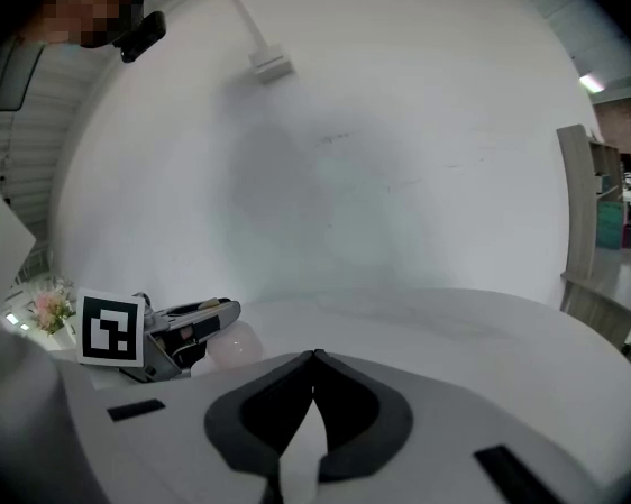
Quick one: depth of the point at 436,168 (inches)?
about 13.0 in
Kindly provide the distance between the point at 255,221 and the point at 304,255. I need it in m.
about 0.147 m
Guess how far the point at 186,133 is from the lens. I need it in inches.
about 14.4 in
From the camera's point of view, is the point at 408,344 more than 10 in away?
no
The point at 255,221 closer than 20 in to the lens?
yes
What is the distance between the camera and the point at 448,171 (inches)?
about 12.8 in
